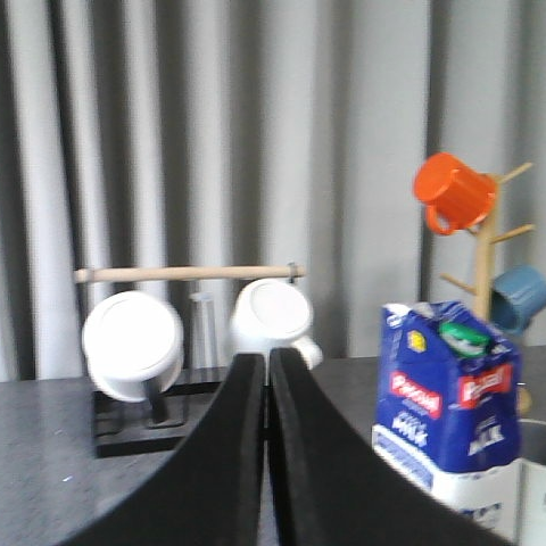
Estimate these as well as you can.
Q1. How broad is the cup located at [456, 196]? Use a full sentence.
A1. A grasp on the cup located at [456, 196] requires a jaw opening of about 9.4 cm.

Q2. I'd like the distance from the camera to the cup located at [456, 196]. Use a full sentence.
A2. From where the picture was taken, the cup located at [456, 196] is about 64.7 cm away.

